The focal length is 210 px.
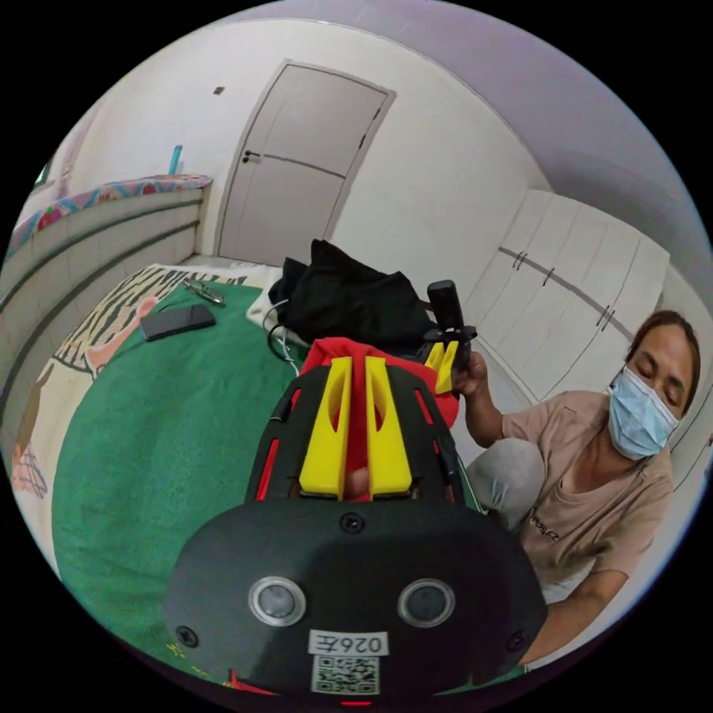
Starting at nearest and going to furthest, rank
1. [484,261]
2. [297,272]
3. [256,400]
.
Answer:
[256,400] → [297,272] → [484,261]

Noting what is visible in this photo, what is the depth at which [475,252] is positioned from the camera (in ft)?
7.723

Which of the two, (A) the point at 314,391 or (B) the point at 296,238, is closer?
(A) the point at 314,391

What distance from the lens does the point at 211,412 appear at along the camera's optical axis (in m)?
0.284

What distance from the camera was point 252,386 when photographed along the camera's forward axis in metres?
0.358

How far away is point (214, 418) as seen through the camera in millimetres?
280

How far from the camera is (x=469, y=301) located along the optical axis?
9.487 ft

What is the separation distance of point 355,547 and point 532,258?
10.525ft

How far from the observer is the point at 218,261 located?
1.601 meters

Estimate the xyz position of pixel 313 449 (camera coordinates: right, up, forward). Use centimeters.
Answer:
(-1.7, -3.2, 7.2)

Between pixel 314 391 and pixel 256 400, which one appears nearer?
pixel 314 391

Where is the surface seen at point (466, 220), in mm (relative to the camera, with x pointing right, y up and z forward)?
(1309, 1746, 2017)

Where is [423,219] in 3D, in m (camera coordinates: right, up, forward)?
(0.712, 1.582, 1.934)

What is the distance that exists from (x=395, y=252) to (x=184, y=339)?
7.524 feet

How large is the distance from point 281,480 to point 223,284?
693 mm

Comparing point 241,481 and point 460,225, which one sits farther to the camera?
point 460,225

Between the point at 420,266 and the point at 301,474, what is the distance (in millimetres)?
2691

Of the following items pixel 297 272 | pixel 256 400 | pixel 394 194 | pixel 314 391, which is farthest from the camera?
pixel 394 194

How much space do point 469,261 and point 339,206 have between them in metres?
1.855

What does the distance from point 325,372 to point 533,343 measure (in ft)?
9.178

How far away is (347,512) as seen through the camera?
49mm

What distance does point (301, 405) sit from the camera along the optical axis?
8.8 cm

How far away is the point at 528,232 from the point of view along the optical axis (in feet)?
6.290
